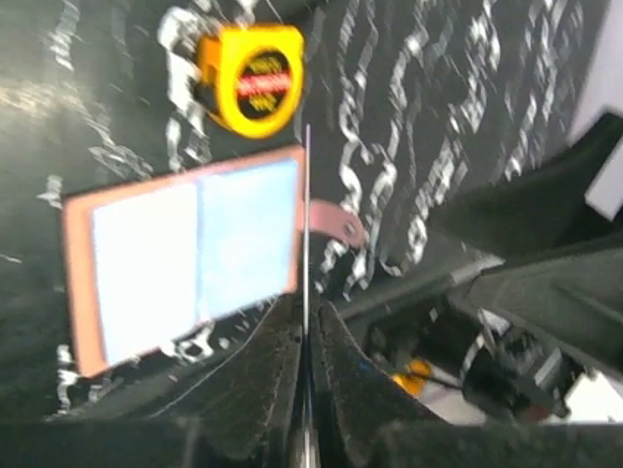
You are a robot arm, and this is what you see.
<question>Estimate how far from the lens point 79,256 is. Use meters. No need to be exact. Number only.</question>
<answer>0.31</answer>
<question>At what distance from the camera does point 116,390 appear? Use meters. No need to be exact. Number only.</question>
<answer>0.37</answer>
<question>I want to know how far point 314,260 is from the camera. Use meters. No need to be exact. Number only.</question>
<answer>0.46</answer>
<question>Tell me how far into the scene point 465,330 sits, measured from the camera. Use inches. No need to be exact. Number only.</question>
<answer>23</answer>
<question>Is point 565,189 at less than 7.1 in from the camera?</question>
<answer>No.</answer>
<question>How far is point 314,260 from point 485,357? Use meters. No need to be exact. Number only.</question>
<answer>0.21</answer>
